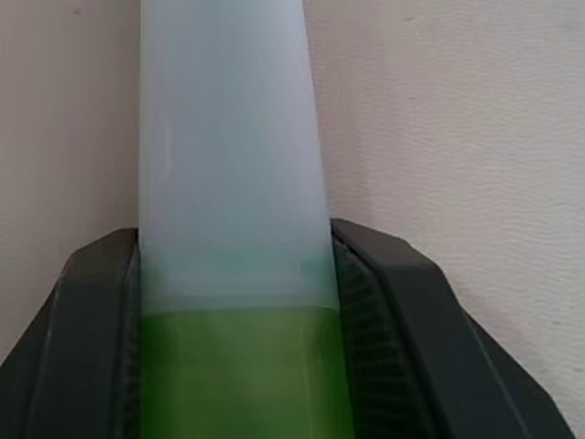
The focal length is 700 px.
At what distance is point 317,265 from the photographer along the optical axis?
3.42 inches

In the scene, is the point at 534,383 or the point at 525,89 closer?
the point at 534,383

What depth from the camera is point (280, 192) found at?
0.291 ft

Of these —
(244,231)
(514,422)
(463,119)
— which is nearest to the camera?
(514,422)

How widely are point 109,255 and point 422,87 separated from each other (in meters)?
0.06

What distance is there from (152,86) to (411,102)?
1.81 inches

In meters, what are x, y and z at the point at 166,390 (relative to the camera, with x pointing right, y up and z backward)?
(-0.014, -0.019, -0.079)

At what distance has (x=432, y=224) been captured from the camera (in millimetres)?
113

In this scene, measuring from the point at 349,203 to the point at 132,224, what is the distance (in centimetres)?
3.4

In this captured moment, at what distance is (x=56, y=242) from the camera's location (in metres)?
0.11

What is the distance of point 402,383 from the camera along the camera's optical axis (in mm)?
68

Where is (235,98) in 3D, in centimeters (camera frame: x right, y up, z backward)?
(-0.8, 1.6, -9.2)

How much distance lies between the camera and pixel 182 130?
9.0 cm

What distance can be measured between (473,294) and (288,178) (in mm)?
38

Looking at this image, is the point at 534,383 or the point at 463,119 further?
the point at 463,119

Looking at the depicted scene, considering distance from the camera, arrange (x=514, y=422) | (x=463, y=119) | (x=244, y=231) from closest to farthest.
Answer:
(x=514, y=422)
(x=244, y=231)
(x=463, y=119)

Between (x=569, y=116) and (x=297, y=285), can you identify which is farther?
(x=569, y=116)

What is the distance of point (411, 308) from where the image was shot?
0.07 metres

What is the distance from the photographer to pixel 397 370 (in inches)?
2.72

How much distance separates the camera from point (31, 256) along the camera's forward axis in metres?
0.10

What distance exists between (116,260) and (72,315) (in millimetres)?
13

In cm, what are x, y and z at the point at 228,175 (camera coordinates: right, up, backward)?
(-0.8, 0.6, -8.8)

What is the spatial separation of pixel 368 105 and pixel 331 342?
4.7cm
